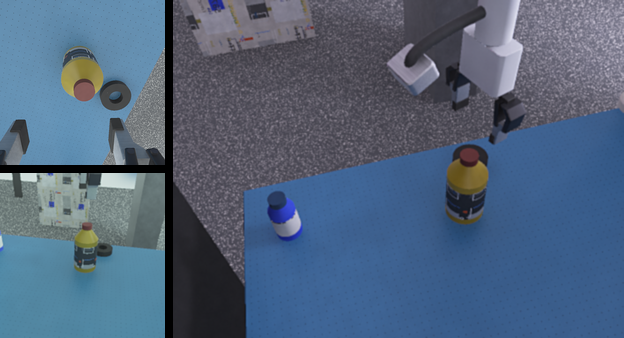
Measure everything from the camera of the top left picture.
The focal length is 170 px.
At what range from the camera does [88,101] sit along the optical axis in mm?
409

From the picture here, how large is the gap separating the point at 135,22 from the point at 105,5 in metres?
0.069

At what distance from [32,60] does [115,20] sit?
189mm

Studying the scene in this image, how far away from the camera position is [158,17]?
0.341 meters

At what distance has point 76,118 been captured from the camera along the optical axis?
42.6 cm

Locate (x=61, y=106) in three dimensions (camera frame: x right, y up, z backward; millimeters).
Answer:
(-51, -59, -410)

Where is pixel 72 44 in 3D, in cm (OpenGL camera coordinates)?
(-2.1, 7.9, -35.0)

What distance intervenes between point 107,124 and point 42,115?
16.9 cm

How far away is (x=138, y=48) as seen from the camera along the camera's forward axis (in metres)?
0.364

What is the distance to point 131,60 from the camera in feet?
1.225

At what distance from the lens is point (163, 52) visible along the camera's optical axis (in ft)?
3.711

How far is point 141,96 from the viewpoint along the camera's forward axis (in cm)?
125.5

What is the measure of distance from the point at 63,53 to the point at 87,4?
0.352 feet

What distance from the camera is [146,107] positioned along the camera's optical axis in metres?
1.297

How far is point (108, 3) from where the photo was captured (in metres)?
0.324

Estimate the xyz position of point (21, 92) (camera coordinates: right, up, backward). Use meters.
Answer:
(-0.140, -0.023, -0.387)
